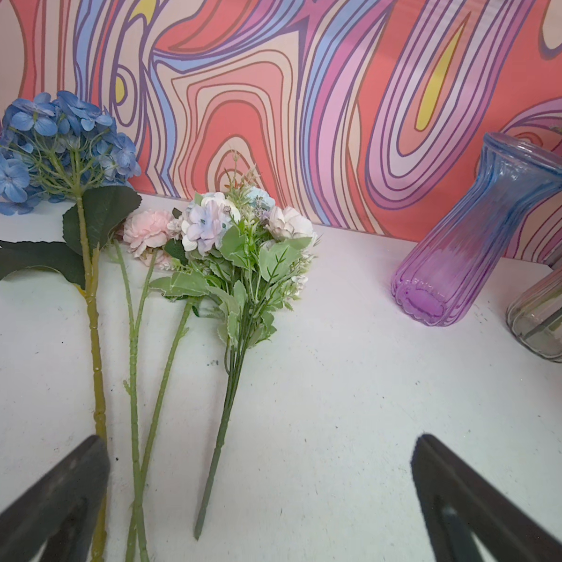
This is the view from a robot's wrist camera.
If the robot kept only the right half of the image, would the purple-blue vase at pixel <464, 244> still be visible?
yes

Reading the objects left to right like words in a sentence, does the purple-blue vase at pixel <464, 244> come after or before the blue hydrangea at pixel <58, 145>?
after

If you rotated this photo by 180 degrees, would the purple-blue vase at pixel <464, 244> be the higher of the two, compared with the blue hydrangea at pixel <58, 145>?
yes

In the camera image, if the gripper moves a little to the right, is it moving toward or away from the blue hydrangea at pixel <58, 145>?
away from

